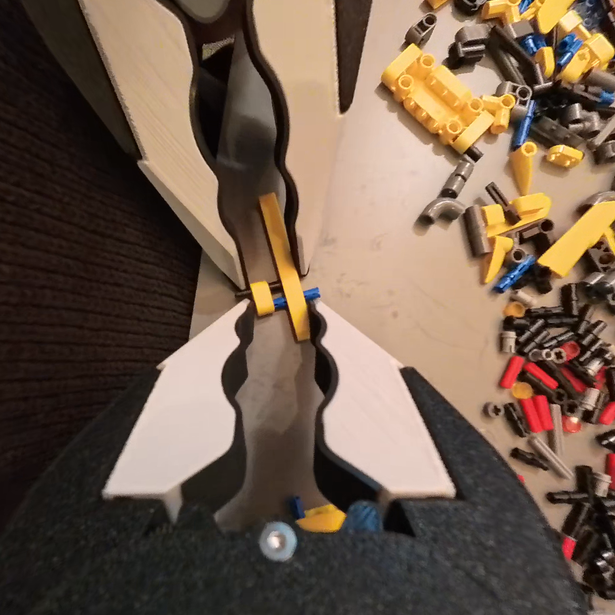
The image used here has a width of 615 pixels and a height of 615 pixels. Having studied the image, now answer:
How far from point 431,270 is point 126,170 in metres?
0.14

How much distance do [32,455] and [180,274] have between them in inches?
3.43

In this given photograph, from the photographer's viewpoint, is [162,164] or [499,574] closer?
[499,574]

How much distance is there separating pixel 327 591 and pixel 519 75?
0.769 ft

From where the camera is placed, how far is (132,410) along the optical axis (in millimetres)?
76

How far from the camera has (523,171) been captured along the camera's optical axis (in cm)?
17.6

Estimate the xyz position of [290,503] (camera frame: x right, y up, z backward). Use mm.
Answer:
(-8, -88, -138)

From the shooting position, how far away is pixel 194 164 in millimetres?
114

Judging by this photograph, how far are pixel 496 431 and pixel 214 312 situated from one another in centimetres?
14.6

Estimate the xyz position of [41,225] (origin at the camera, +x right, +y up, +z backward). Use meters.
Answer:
(-0.084, 0.025, -0.100)

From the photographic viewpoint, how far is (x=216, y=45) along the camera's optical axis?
0.18 metres

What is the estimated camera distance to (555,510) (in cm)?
15.2

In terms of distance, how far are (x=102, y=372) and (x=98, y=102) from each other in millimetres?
89

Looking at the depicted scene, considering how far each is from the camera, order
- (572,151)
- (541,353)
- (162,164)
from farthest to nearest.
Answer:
(572,151) → (541,353) → (162,164)

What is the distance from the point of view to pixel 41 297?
0.10 m

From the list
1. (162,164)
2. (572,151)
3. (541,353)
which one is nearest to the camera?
(162,164)

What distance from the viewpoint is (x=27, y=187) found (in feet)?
0.32

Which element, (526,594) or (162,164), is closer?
(526,594)

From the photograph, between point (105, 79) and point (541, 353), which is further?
point (541, 353)

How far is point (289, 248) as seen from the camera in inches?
6.17

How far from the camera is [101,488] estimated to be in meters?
0.06

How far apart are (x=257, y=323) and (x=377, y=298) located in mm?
59

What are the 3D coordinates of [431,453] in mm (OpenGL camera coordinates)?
(27, -32, -70)
